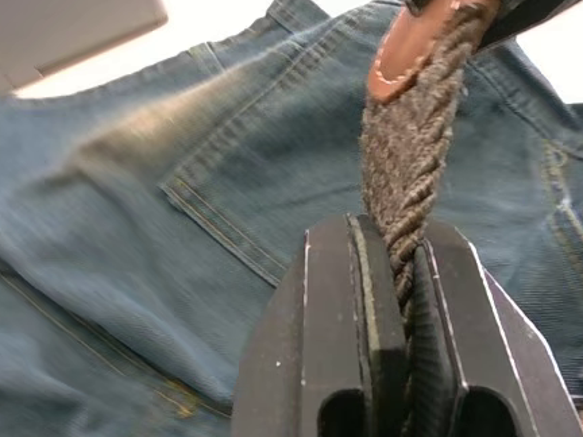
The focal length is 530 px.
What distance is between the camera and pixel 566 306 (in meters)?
0.180

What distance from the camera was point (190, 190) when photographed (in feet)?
0.873

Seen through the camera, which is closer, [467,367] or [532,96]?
[467,367]

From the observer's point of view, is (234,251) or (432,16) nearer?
(432,16)

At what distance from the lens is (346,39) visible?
0.279 metres

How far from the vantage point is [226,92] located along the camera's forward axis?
0.284 m

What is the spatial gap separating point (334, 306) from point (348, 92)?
0.220 meters

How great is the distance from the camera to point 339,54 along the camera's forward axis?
0.906 ft

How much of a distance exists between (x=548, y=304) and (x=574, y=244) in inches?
1.09

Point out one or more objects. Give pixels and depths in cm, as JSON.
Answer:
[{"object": "braided belt", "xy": [410, 158], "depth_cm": 7.7}]

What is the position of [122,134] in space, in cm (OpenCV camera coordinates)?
(-8.5, -4.3, 28.0)

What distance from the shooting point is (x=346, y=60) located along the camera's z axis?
0.274 meters

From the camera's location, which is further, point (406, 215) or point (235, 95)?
point (235, 95)

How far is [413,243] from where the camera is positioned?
72 mm

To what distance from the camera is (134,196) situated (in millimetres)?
268

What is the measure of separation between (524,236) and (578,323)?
52 mm

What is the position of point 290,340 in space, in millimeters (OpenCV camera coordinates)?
(0, 14, 61)

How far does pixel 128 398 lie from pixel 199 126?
0.136 metres
